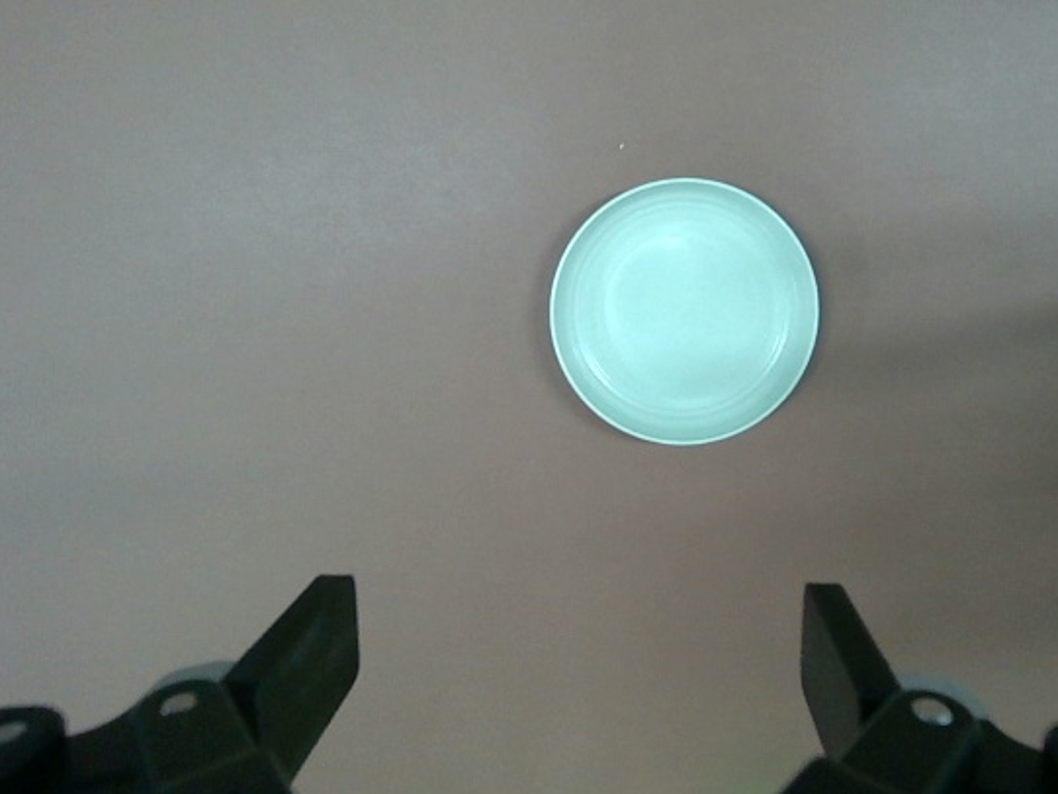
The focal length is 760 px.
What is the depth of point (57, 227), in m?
0.543
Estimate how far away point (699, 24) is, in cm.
50.8
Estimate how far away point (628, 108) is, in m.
0.519
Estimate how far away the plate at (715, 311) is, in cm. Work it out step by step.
Physical size: about 18.5 cm
Edge pixels: (550, 311), (818, 311)
Apparent size = 818 - 550 = 268 px
Depth = focal length * physical size / apparent size = 760 * 18.5 / 268 = 52.5 cm
